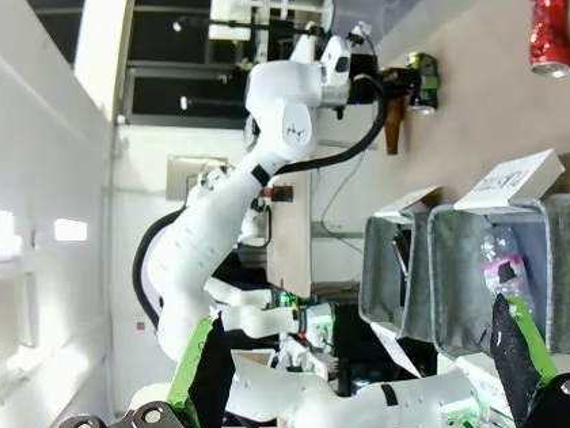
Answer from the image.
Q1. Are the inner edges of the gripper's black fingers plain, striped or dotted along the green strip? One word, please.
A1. Plain

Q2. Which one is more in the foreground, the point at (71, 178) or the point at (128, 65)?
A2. point at (71, 178)

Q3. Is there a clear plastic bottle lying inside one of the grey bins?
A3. Yes, a clear plastic bottle is lying in one of the grey bins.

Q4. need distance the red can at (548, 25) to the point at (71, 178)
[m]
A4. 4.4

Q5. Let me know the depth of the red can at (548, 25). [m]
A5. 0.5

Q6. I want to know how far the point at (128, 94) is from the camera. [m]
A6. 5.9

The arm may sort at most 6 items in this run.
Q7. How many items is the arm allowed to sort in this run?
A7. It may sort at most 6 items.

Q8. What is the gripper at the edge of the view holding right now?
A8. Nothing, its fingers are open

